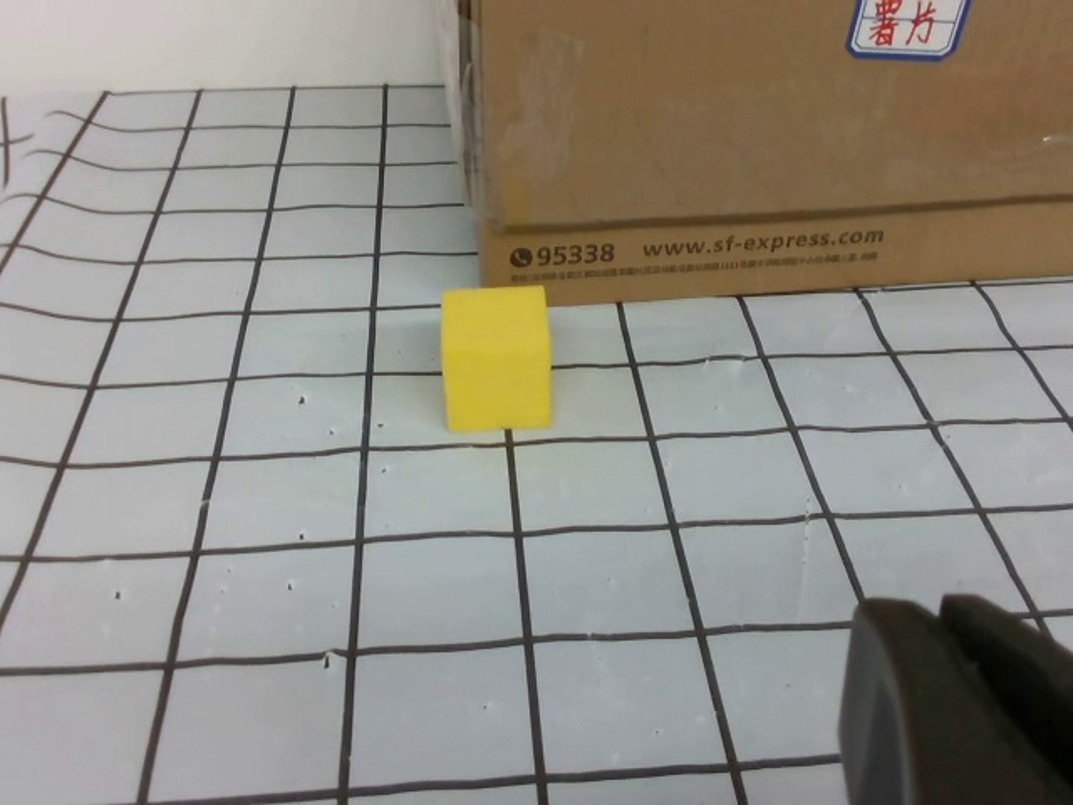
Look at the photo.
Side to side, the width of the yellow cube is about 0.035 m.
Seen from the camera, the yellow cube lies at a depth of 0.330 m.
